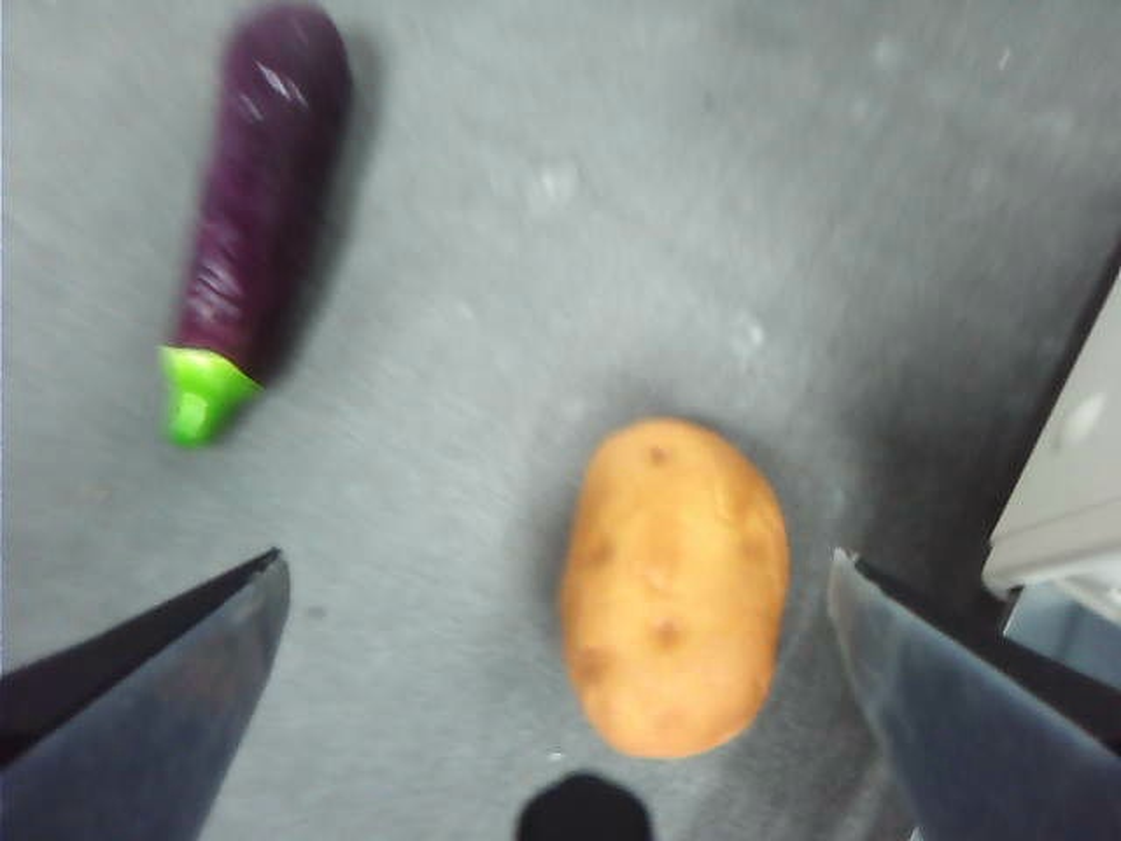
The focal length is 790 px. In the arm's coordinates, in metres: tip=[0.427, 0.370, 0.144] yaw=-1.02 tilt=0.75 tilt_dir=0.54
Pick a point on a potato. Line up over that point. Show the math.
Potato: pixel (678, 556)
Spot straight below the gripper: (565, 629)
Error right in the image ≈ 0.028 m
Error up in the image ≈ 0.017 m
Image right, in the arm's axes = (cos(yaw), sin(yaw)) = (cos(-1.02), sin(-1.02)) = (0.523, -0.852)
Image up, in the arm's axes = (-sin(yaw), cos(yaw)) = (0.852, 0.523)
Move = error right × image right + error up × image up = 0.028 × (0.523, -0.852) + 0.017 × (0.852, 0.523) = (0.029, -0.015) m
New position = tip + move = (0.427, 0.370) + (0.029, -0.015) = (0.456, 0.355) m
Distance to move = √(0.029² + (-0.015)²) = 0.033 m
Already lined up (within 0.02 m)? 0.033 ≥ 0.02, so no
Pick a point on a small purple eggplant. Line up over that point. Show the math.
Small purple eggplant: pixel (286, 74)
Spot straight below the gripper: (565, 629)
Error right in the image ≈ -0.098 m
Error up in the image ≈ 0.180 m
Image right, in the arm's axes = (cos(yaw), sin(yaw)) = (cos(-1.02), sin(-1.02)) = (0.523, -0.852)
Image up, in the arm's axes = (-sin(yaw), cos(yaw)) = (0.852, 0.523)
Move = error right × image right + error up × image up = -0.098 × (0.523, -0.852) + 0.180 × (0.852, 0.523) = (0.102, 0.178) m
New position = tip + move = (0.427, 0.370) + (0.102, 0.178) = (0.529, 0.548) m
Distance to move = √(0.102² + 0.178²) = 0.205 m
Already lined up (within 0.02 m)? 0.205 ≥ 0.02, so no
